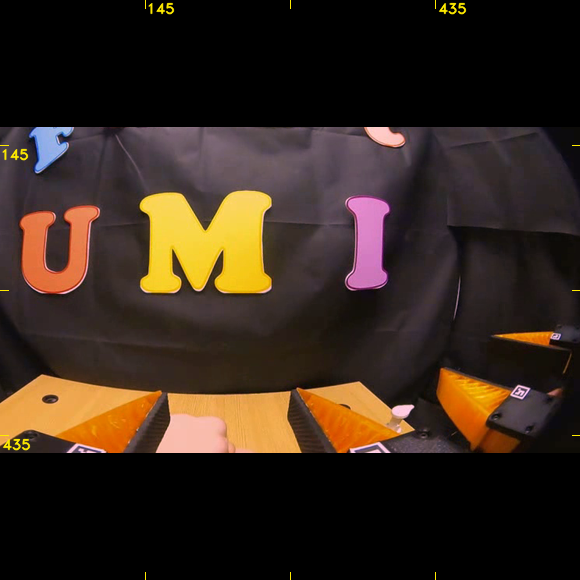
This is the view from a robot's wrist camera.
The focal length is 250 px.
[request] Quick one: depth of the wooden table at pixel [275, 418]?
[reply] 53.8 cm
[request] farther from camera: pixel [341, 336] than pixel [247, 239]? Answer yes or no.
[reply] yes
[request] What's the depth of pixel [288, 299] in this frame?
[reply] 66.3 cm
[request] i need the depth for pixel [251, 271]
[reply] 62.6 cm
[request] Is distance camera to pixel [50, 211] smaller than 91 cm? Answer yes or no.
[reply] yes
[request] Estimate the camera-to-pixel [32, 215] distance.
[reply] 41.6 cm
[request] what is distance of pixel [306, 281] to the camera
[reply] 67.1 cm
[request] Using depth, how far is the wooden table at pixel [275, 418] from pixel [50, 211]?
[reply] 93.2 cm
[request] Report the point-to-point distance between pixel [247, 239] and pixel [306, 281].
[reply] 20.0 cm
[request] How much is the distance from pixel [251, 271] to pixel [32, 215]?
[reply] 74.8 cm
